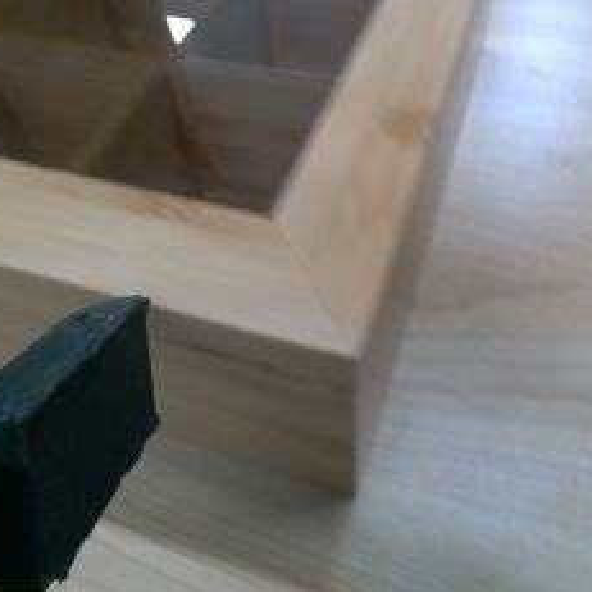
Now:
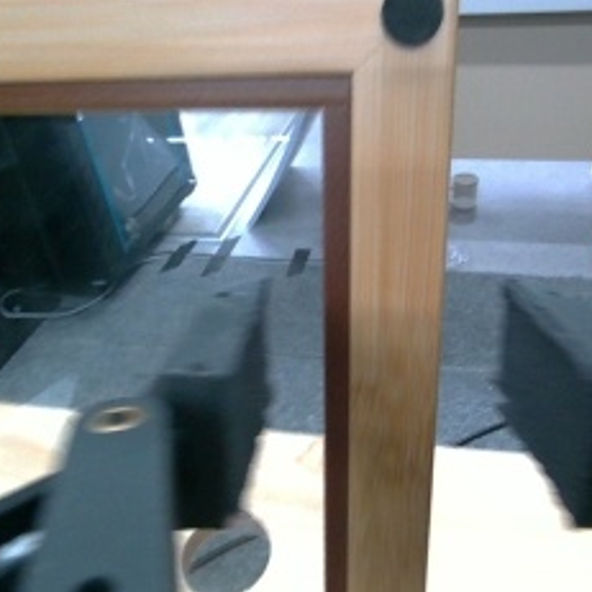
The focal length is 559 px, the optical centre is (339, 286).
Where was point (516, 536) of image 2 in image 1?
out of view
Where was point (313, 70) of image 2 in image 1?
out of view
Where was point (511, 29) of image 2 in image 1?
out of view
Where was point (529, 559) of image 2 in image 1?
out of view
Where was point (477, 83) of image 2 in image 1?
out of view
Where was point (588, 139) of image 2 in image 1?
out of view
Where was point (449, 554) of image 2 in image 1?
out of view
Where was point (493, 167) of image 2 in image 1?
out of view
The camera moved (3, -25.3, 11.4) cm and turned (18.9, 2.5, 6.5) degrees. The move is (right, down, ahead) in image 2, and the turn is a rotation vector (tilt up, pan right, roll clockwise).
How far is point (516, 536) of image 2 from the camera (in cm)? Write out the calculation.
In image 1: out of view, so can't triangulate
Depth ≈ 29.8 cm
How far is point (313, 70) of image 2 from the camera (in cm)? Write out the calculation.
In image 1: out of view, so can't triangulate
Depth ≈ 7.7 cm
